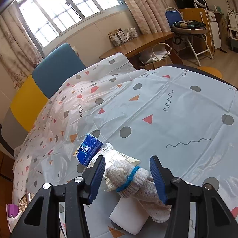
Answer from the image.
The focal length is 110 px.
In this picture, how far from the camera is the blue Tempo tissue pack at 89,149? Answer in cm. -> Its depth is about 25.4 cm.
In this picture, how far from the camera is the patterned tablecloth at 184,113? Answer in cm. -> Its depth is about 21.3 cm.
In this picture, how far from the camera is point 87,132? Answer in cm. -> Its depth is about 33.1 cm.
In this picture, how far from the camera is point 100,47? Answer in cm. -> Its depth is about 97.9 cm.
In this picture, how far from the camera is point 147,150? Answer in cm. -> Its depth is about 21.0 cm.
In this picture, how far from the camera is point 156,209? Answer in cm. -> Its depth is about 11.3 cm.
